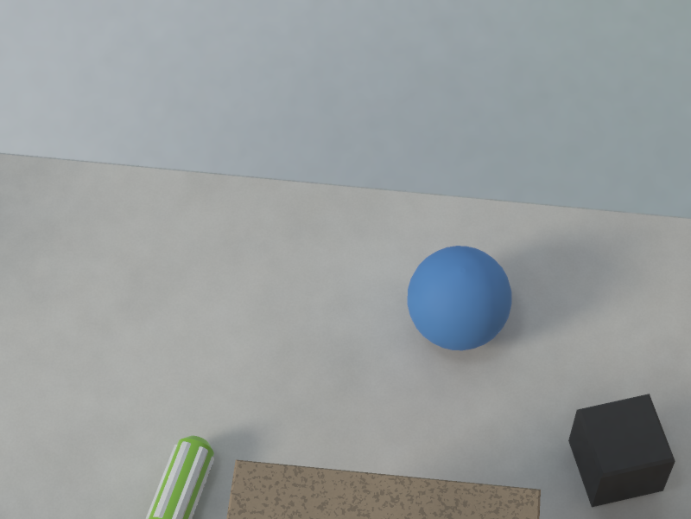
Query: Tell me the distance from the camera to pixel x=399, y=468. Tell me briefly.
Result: Around 25.8 in.
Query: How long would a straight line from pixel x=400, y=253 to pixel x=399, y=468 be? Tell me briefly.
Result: About 4.0 in apart.
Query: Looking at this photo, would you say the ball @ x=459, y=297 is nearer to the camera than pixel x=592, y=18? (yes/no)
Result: Yes.
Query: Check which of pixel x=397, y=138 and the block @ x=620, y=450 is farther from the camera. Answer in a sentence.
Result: I'd go with pixel x=397, y=138.
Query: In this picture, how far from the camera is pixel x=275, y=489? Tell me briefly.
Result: Roughly 21.9 in.
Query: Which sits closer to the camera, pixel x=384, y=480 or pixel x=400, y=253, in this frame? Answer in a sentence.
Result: Pretty sure it's pixel x=384, y=480.
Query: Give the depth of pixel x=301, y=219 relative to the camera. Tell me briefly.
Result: Roughly 28.3 in.
